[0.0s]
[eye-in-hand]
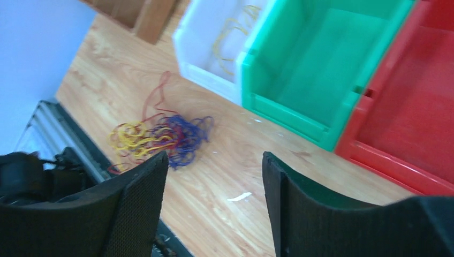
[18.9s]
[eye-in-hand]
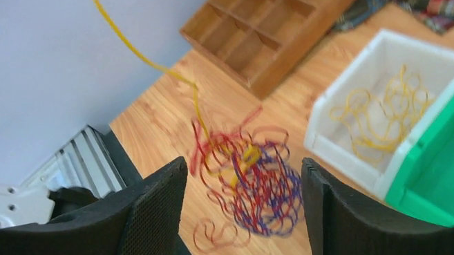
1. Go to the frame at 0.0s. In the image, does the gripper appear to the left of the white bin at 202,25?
No
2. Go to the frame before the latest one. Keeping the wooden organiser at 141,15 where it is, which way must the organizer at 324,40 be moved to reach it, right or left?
left
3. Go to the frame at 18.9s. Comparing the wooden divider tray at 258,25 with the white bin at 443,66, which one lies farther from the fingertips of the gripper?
wooden divider tray
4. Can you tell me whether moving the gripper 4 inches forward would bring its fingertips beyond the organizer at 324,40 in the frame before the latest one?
No
